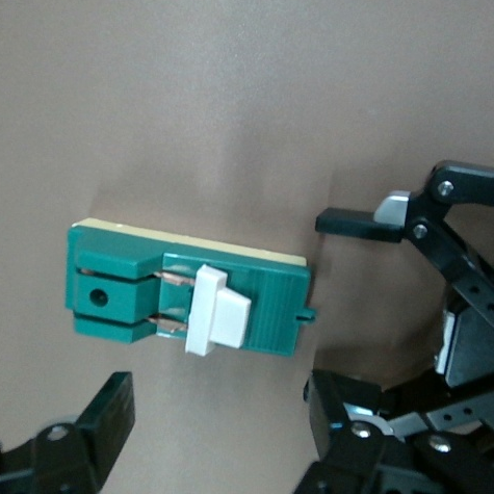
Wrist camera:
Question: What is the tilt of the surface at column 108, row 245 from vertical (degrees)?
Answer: 6 deg.

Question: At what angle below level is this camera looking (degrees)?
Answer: 73 deg.

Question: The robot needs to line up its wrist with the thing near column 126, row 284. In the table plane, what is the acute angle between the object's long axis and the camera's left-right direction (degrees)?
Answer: 9 deg.

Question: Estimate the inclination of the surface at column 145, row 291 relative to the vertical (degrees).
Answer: 25 deg.

